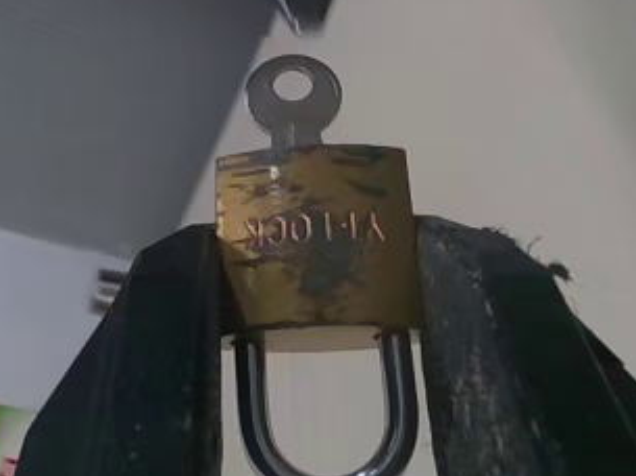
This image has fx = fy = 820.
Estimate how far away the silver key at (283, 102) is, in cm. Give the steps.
True span ≈ 1.2 cm
Endpoints: (247, 102), (340, 102)
Span in the image = 340 − 247 = 93 px
Distance = focal length × true span ÷ span in the image = 820 × 1.2 ÷ 93 = 10.6 cm
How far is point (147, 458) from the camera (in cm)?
6.2
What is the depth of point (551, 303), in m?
0.074
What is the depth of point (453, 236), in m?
0.090
